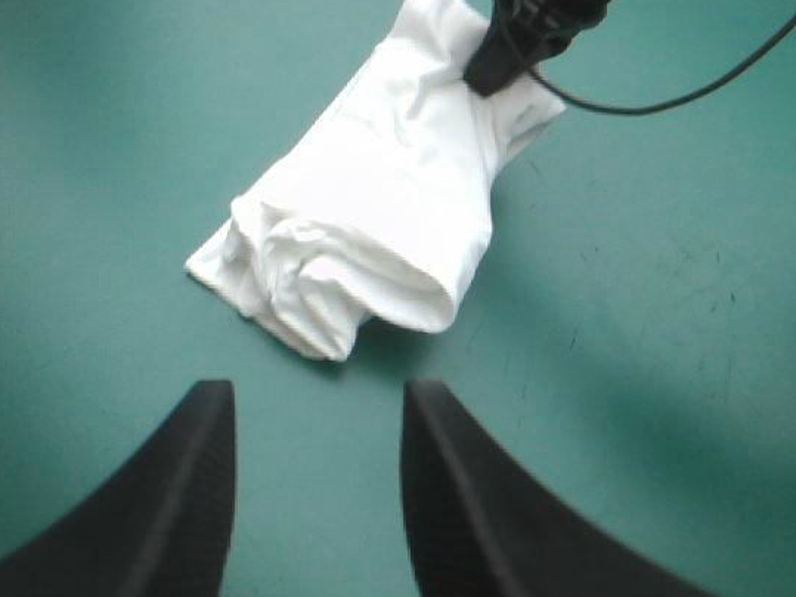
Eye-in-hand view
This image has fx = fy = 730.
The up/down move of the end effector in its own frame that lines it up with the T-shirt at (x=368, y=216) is 7.0 cm down.
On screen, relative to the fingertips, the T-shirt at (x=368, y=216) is higher.
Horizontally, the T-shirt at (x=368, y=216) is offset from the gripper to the right.
